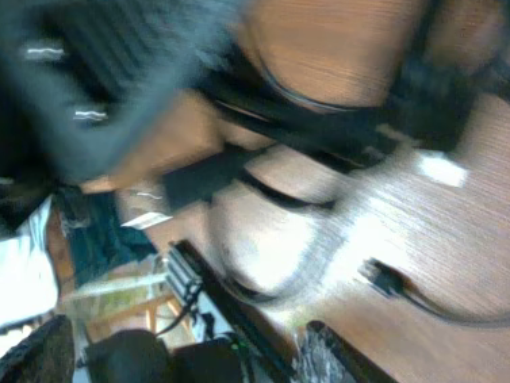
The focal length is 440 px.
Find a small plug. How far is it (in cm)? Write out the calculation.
Pixel: (386, 279)
Edges: (368, 261), (399, 293)
Span in pixels = sqrt((399 - 368)**2 + (293 - 261)**2) = 45 px
Actual span ~ 2.9 cm
Depth = focal length * actual span / span in pixels = 440 * 2.9 / 45 = 28.4 cm
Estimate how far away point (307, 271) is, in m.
0.369
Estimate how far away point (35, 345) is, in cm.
7.6
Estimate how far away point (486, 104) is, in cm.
23.1
